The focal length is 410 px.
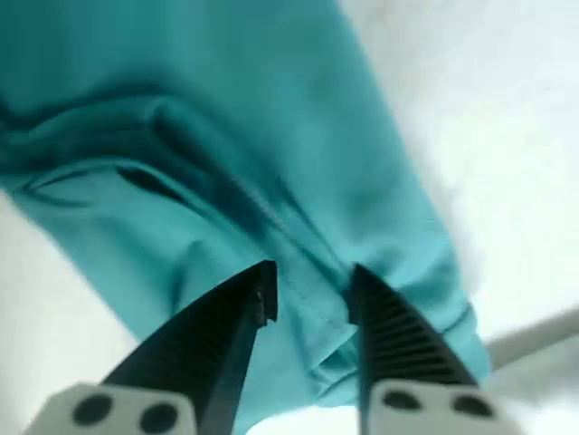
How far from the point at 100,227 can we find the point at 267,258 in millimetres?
58

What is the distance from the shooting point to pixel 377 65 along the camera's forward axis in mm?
123

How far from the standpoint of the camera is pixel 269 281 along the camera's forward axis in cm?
12.6

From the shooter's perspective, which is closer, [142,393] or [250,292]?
[142,393]

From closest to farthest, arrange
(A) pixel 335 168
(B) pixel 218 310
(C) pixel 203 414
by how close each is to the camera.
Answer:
(C) pixel 203 414 → (B) pixel 218 310 → (A) pixel 335 168

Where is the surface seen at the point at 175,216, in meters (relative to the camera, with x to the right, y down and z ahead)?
(-0.041, -0.001, 0.137)

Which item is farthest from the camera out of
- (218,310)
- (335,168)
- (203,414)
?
(335,168)

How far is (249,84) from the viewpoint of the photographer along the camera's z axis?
12.4 cm

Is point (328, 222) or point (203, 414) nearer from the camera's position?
point (203, 414)

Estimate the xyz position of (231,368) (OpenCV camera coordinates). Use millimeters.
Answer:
(-16, 35, 94)

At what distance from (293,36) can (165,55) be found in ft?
0.13

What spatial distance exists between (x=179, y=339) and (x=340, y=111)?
7.9 centimetres

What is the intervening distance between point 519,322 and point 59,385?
20.7 cm

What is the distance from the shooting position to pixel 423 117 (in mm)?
129

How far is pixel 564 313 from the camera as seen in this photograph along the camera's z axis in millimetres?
160

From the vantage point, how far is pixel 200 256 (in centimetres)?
14.3

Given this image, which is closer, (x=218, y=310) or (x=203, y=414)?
(x=203, y=414)

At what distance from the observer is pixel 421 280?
0.14 m

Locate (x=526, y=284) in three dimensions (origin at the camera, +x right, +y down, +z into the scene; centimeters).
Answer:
(8.6, 2.5, 15.5)

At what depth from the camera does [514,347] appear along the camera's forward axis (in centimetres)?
16.8

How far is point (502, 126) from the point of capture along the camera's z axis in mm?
129

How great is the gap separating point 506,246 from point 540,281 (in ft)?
0.07

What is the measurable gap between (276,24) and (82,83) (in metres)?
0.06
